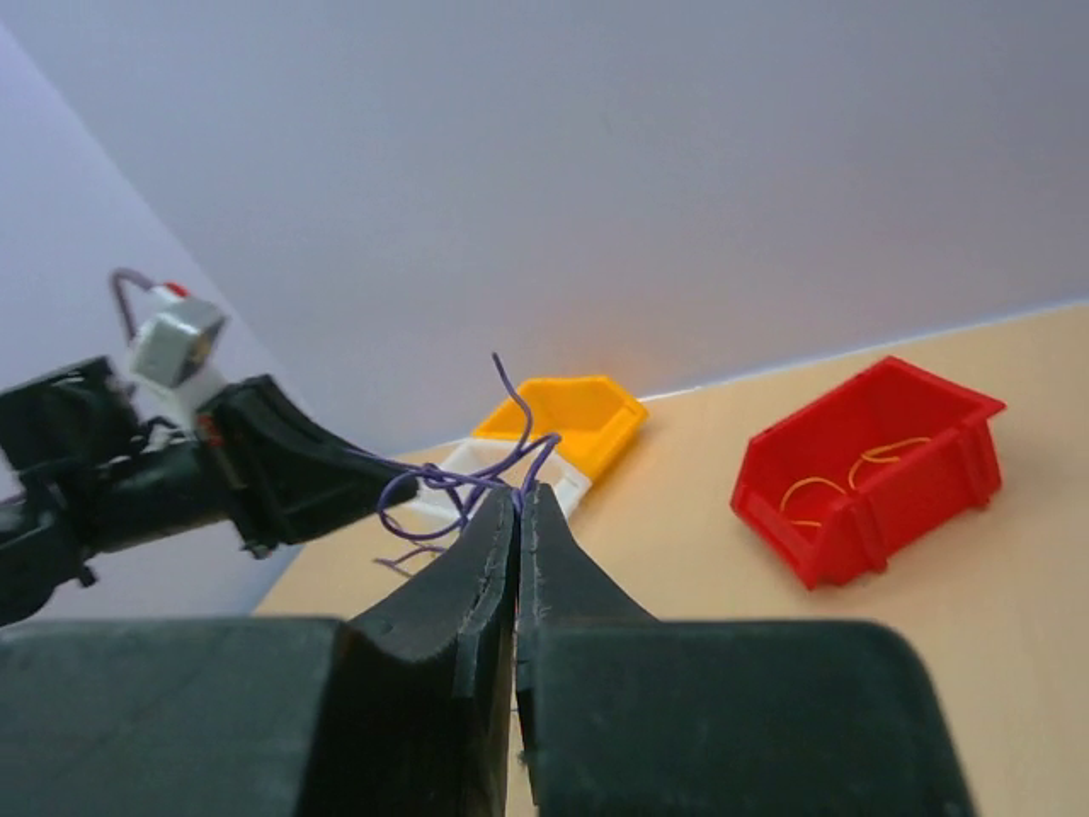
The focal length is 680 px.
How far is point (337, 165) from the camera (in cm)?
80.9
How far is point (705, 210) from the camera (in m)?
0.693
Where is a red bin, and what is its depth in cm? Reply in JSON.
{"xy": [848, 460], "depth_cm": 57.4}
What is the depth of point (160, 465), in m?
0.398
